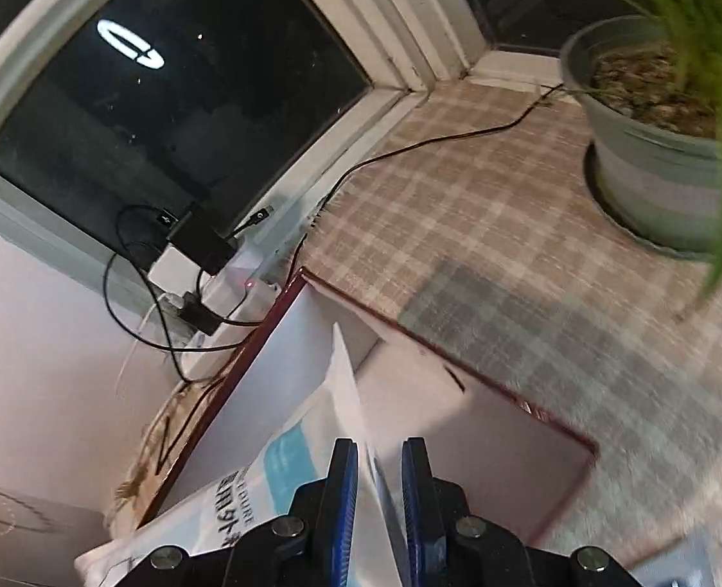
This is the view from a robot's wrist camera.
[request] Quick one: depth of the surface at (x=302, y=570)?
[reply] The estimated depth of the surface at (x=302, y=570) from the camera is 2.5 inches.
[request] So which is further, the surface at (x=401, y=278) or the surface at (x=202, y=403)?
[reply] Between the surface at (x=202, y=403) and the surface at (x=401, y=278), the one that lies farther from the camera is the surface at (x=202, y=403).
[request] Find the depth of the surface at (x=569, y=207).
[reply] The depth of the surface at (x=569, y=207) is 11.0 inches.
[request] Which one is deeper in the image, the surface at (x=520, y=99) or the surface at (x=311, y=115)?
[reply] Between the surface at (x=520, y=99) and the surface at (x=311, y=115), the one that lies farther from the camera is the surface at (x=311, y=115).
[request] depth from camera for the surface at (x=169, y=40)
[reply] The distance between the camera and the surface at (x=169, y=40) comes out to 12.3 inches.
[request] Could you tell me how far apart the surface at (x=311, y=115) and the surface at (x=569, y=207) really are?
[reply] In the real scene, the surface at (x=311, y=115) and the surface at (x=569, y=207) are separated by 12.8 inches, point to point.
